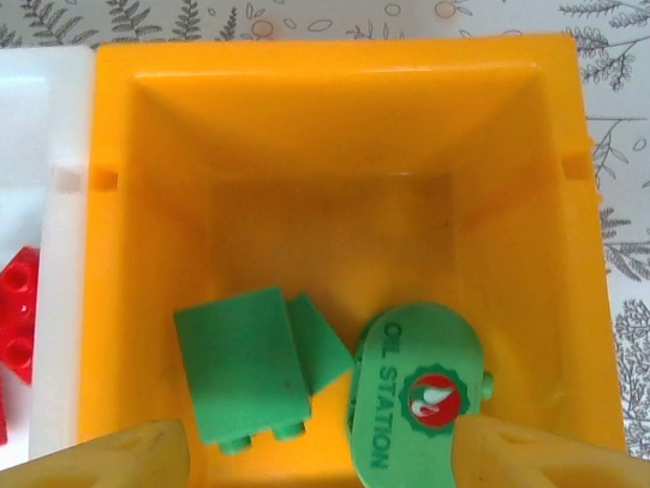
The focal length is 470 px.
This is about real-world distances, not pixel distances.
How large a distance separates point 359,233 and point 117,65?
103 millimetres

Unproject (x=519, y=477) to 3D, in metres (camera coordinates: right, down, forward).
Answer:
(0.028, 0.033, 0.065)

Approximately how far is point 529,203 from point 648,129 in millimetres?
115

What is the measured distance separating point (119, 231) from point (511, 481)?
0.302ft

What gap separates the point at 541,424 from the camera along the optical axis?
0.12m

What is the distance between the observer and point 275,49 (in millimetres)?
117

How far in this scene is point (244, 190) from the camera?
18.6 centimetres

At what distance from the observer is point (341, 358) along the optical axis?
0.16 meters

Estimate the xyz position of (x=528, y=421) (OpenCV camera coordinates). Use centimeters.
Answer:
(5.5, 4.8, 12.6)

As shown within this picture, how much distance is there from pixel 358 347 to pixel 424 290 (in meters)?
0.04

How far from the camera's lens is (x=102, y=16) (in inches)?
8.04

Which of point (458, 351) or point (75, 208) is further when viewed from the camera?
point (458, 351)

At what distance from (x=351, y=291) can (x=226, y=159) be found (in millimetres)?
67

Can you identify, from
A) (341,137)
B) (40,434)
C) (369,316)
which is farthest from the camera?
(369,316)

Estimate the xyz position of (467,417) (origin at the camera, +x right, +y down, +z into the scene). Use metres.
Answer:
(0.027, 0.032, 0.087)

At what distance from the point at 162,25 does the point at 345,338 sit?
0.15 m

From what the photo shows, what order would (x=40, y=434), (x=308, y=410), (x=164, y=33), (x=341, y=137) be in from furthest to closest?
(x=164, y=33), (x=341, y=137), (x=308, y=410), (x=40, y=434)

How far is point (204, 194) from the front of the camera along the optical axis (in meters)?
0.18

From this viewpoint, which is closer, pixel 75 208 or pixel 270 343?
pixel 75 208

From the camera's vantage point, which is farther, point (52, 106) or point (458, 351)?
point (458, 351)

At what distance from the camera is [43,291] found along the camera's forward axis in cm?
10.6

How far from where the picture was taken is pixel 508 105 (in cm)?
13.0

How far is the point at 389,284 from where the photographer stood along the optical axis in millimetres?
181
